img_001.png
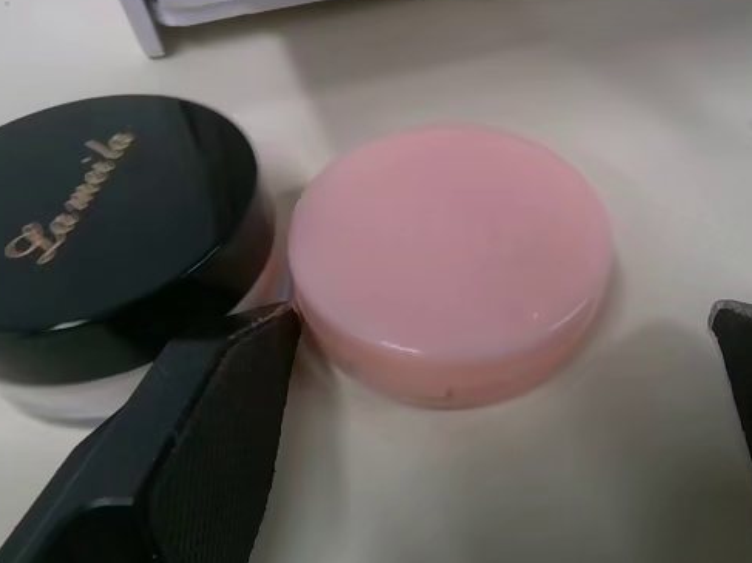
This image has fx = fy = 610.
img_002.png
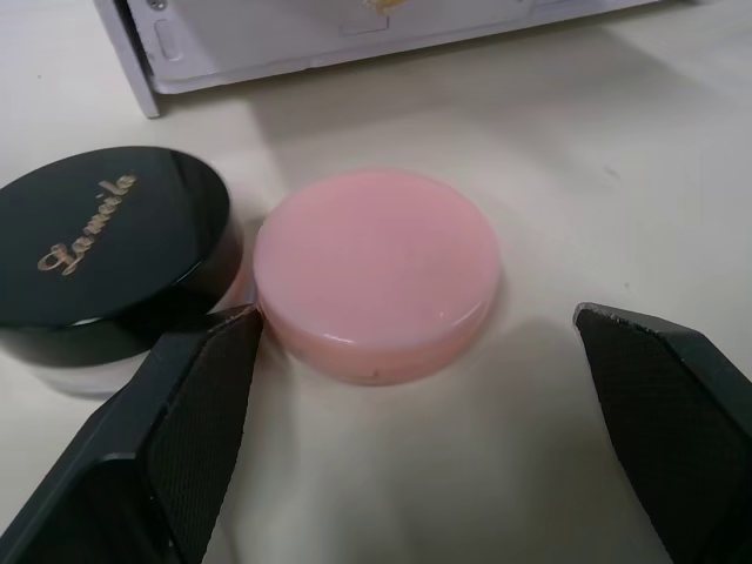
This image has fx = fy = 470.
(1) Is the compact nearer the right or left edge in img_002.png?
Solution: left
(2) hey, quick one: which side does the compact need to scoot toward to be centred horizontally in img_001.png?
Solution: right
